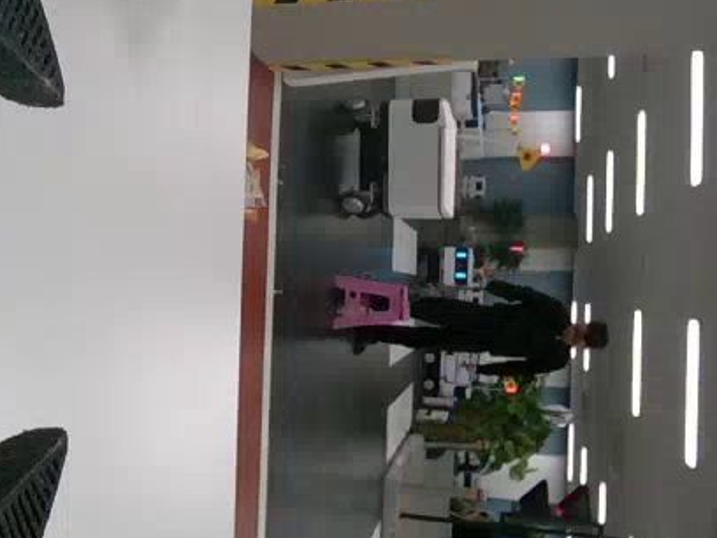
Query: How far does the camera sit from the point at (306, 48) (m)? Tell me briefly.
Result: Around 2.75 m.
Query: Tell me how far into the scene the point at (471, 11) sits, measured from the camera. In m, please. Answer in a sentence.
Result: Its depth is about 2.35 m.
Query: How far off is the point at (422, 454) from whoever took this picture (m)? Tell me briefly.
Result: Close to 8.60 m.
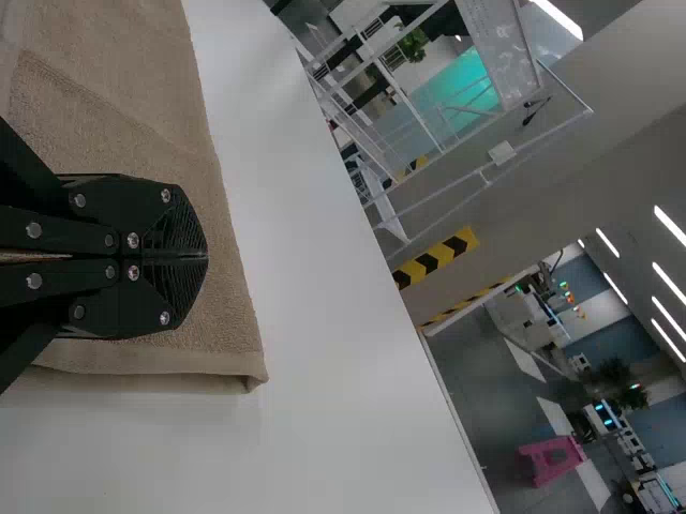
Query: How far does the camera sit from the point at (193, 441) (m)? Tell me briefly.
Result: Around 0.21 m.
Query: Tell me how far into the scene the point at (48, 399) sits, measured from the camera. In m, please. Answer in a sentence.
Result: Its depth is about 0.17 m.
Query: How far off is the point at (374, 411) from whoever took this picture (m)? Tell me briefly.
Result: Close to 0.38 m.
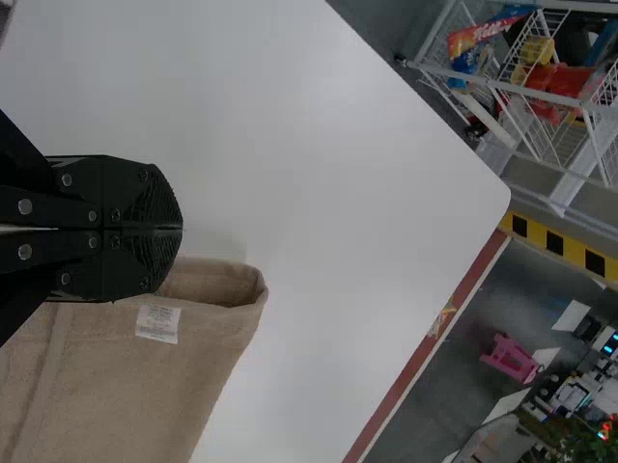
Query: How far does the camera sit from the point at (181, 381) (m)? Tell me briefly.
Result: Around 0.33 m.
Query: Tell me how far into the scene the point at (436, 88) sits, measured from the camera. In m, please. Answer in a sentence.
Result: Its depth is about 1.49 m.
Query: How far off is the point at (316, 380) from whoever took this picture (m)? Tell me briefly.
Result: Close to 0.49 m.
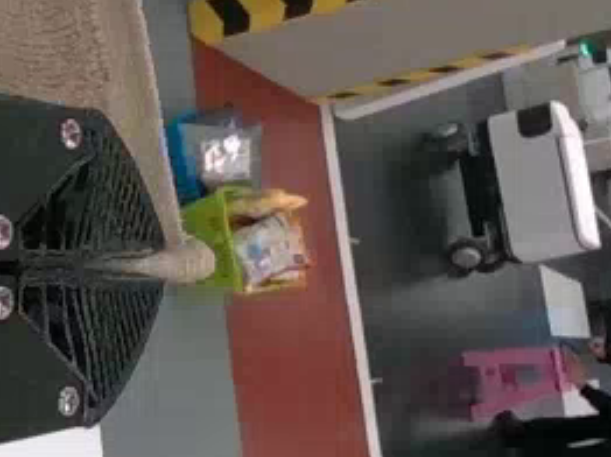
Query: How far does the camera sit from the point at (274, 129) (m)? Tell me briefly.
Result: Around 2.97 m.
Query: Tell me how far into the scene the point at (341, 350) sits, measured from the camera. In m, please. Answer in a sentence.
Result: Its depth is about 3.09 m.
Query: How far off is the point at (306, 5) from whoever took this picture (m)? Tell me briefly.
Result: Close to 2.51 m.
